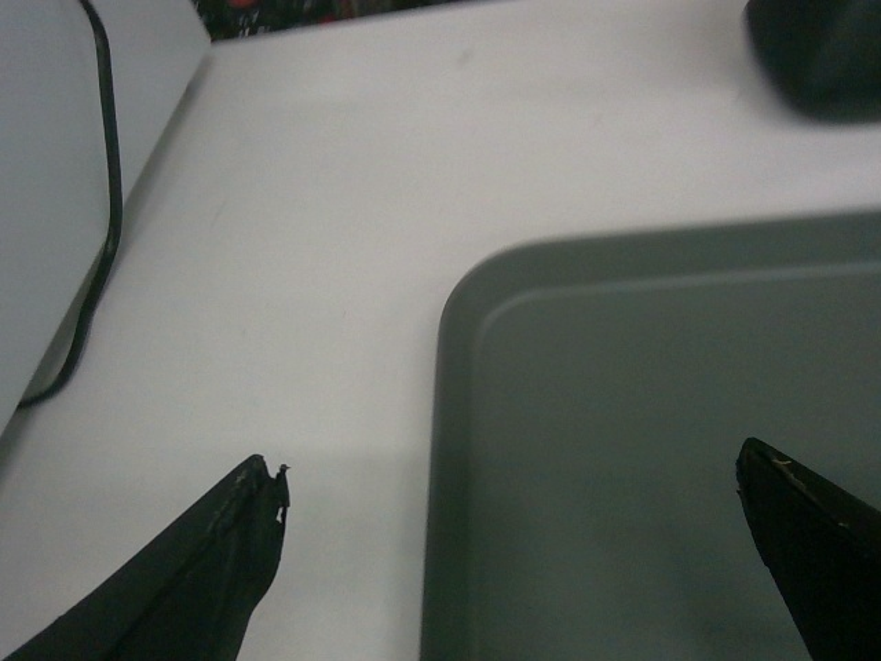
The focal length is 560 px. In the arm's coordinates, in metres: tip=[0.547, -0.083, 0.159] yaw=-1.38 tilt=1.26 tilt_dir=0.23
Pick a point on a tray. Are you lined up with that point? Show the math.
Tray: at (610, 368)
Where the gripper would land if lowered straight down: (513, 569)
Error right in the image ≈ 0.036 m
Error up in the image ≈ 0.057 m
Image right, in the arm's axes = (cos(yaw), sin(yaw)) = (cos(-1.38), sin(-1.38)) = (0.190, -0.982)
Image up, in the arm's axes = (-sin(yaw), cos(yaw)) = (0.982, 0.190)
Move = error right · image right + error up · image up = 0.036 · (0.190, -0.982) + 0.057 · (0.982, 0.190) = (0.063, -0.025) m
Target = tip + move = (0.547, -0.083) + (0.063, -0.025) = (0.610, -0.108) m
Length of the move = √(0.063² + (-0.025)²) = 0.068 m
Lined up (within 0.02 m)? 0.068 ≥ 0.02, so no
